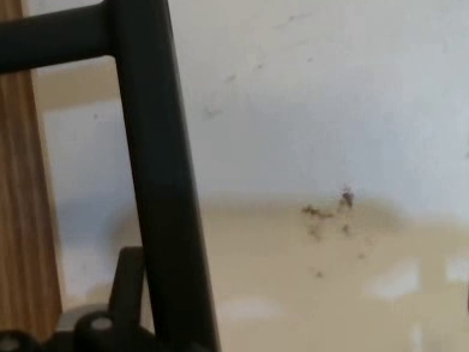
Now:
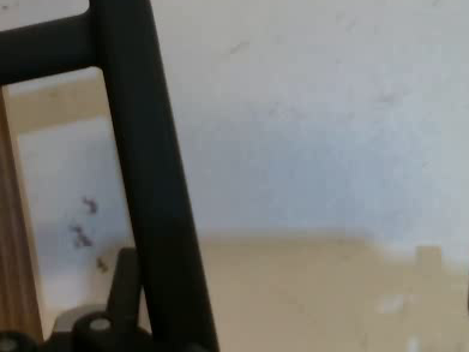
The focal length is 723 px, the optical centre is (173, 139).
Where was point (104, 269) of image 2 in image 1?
out of view
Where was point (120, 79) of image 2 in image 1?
moved
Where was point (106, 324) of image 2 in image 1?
on the gripper
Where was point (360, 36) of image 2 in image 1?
out of view
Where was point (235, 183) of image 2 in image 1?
out of view
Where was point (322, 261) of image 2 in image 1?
out of view
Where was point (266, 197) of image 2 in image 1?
out of view
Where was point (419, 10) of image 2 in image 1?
out of view
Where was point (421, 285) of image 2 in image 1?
out of view
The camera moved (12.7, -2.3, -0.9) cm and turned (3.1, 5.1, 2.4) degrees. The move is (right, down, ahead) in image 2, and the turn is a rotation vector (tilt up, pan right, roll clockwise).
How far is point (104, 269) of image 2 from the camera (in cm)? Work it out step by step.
Match in image 1: out of view, so can't triangulate
Depth by eye ≈ 24.2 cm
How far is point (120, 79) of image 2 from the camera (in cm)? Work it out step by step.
Match in image 1: it moved, so can't triangulate
Depth by eye ≈ 16.3 cm
